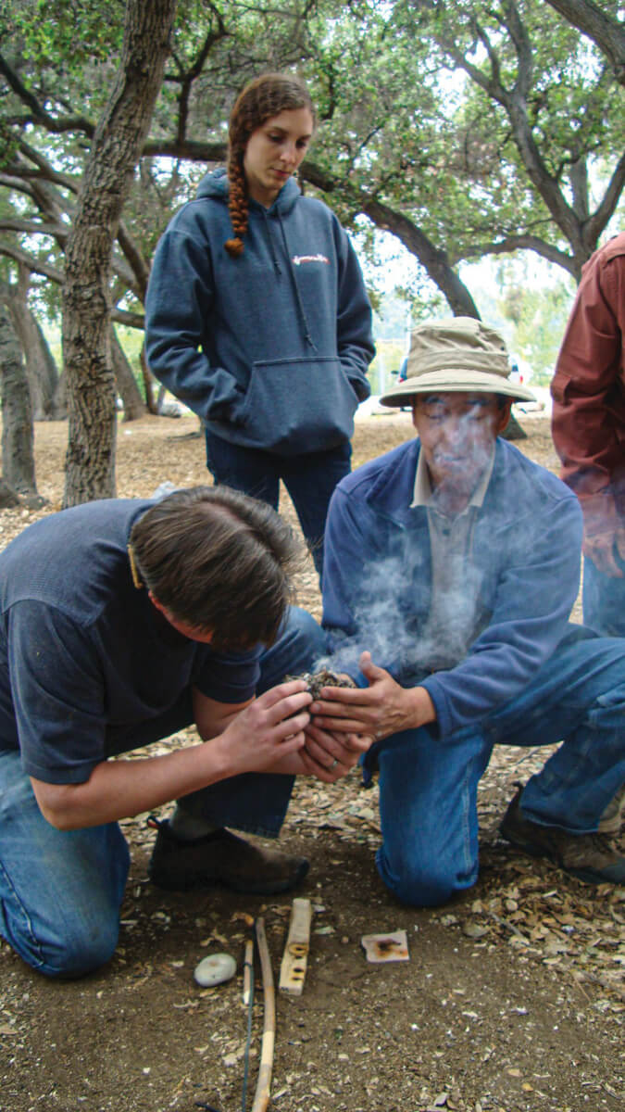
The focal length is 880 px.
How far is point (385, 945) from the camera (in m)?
2.283
